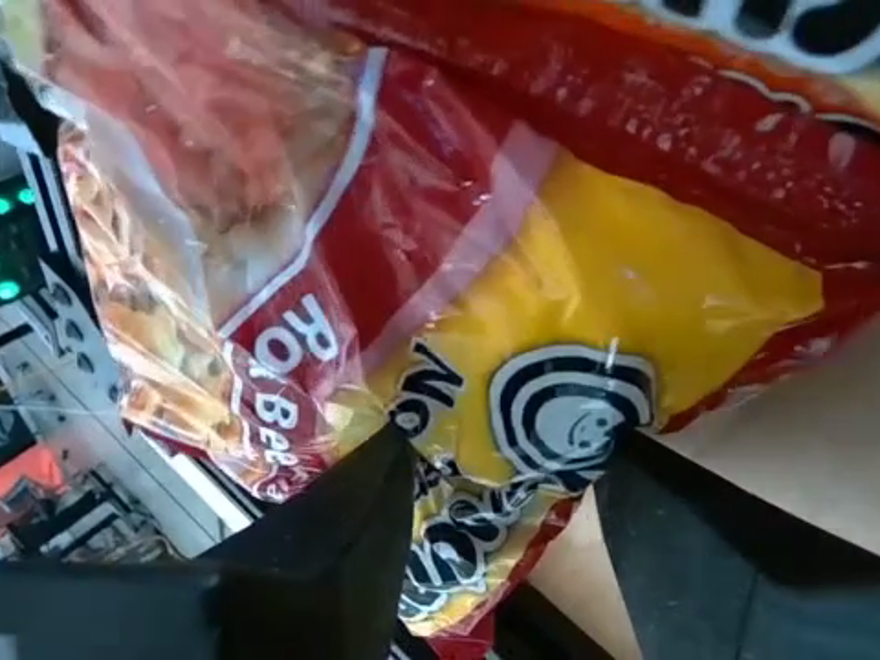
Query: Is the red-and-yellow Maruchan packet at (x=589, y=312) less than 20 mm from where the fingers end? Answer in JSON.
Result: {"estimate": false}
